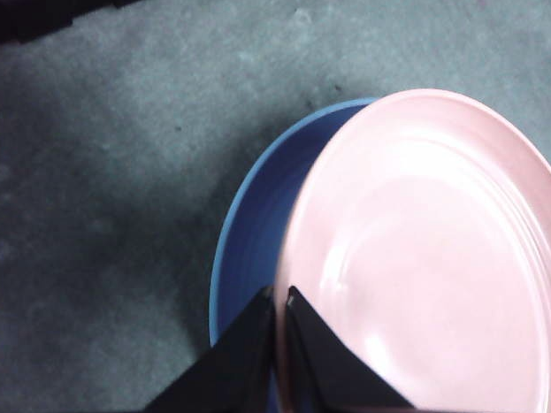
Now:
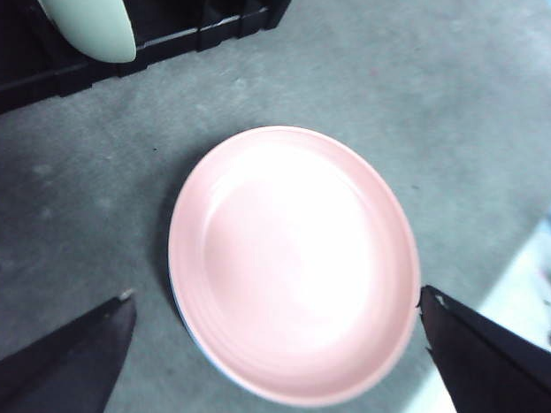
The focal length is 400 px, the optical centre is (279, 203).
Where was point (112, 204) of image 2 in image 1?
[115, 228]
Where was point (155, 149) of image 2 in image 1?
[178, 128]
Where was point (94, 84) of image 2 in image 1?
[76, 20]
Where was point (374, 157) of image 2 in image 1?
hidden
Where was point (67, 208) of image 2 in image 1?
[39, 239]
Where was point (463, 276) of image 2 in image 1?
out of view
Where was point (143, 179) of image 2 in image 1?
[163, 180]
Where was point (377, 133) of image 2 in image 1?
[491, 91]
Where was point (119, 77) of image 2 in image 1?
[117, 7]
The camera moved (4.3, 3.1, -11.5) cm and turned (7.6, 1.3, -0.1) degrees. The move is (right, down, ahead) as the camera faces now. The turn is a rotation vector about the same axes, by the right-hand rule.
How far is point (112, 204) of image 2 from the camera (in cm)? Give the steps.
In image 1: (115, 228)
Lens distortion: small
Without the rotation = (115, 228) rotated by (-7.6, -1.3, 0.1) degrees = (101, 282)
Shift in y = 282 − 204 = 78 px
Pixels from centre = 282 − 203 = 79 px
Depth = (focal length × move down − pixels from centre × move ahead) / shift = (400 × 3.1 − 79 × (-11.5)) / 78 = (1240 − (-908.5)) / 78 = 2148.5 / 78 = 27.5 cm
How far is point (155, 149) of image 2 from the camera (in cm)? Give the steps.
In image 1: (178, 128)
Lens distortion: small
Without the rotation = (178, 128) rotated by (-7.6, -1.3, 0.1) degrees = (170, 181)
Shift in y = 181 − 149 = 32 px
Pixels from centre = 181 − 203 = -22 px
Depth = (focal length × move down − pixels from centre × move ahead) / shift = (400 × 3.1 − (-22) × (-11.5)) / 32 = (1240 − 253) / 32 = 987 / 32 = 30.8 cm
